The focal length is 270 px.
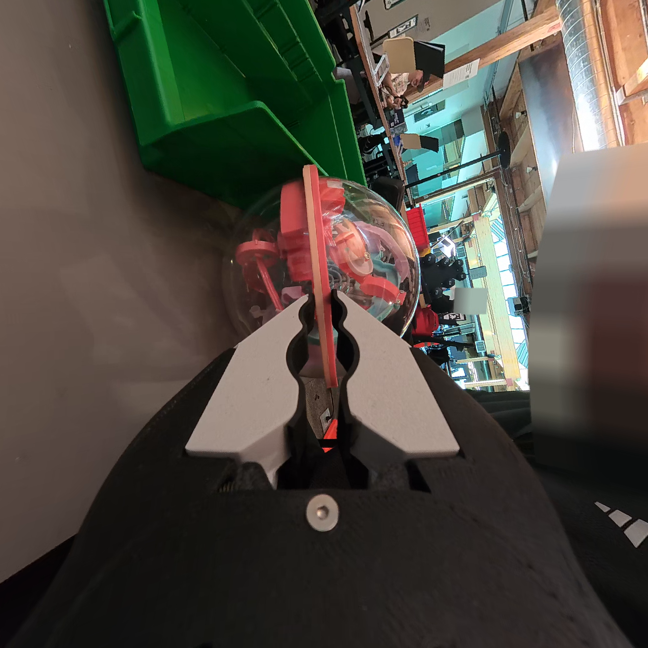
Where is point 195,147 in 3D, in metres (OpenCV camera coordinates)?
(-0.080, -0.110, 0.170)

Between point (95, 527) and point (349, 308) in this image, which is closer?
point (95, 527)

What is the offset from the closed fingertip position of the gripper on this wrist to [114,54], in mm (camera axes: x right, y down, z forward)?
(-142, -167, 32)

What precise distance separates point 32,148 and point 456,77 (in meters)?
5.217

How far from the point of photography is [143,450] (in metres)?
0.063

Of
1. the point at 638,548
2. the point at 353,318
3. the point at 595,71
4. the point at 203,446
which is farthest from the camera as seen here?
the point at 595,71

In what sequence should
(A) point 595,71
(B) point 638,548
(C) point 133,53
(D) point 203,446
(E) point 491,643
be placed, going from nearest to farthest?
1. (E) point 491,643
2. (D) point 203,446
3. (C) point 133,53
4. (B) point 638,548
5. (A) point 595,71

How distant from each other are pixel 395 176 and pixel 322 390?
3486 mm

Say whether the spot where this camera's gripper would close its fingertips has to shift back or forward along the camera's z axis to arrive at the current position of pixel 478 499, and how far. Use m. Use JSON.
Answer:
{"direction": "back", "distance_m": 0.097}

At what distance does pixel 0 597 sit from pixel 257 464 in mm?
134

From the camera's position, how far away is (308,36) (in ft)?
1.028

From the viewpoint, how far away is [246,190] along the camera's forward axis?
9.32 inches

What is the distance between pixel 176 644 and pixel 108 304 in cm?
16.4

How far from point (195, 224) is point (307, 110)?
31.2cm

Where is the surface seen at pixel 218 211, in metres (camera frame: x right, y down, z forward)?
(-0.096, -0.103, 0.249)

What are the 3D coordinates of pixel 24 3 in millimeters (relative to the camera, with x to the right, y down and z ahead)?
(-158, -169, 143)

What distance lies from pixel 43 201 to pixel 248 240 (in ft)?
0.323

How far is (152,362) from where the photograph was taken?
16.9 cm

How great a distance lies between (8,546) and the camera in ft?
0.344

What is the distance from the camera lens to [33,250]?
0.420ft

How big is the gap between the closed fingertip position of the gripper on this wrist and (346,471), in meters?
0.225

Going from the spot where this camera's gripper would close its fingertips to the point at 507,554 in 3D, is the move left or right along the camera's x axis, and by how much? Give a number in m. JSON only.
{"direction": "right", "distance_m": 0.030}

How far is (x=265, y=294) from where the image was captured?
0.539 ft

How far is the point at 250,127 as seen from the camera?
15.7 cm

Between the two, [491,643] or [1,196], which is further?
[1,196]

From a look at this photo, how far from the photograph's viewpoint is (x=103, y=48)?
0.178 meters

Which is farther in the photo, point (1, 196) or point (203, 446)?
point (1, 196)
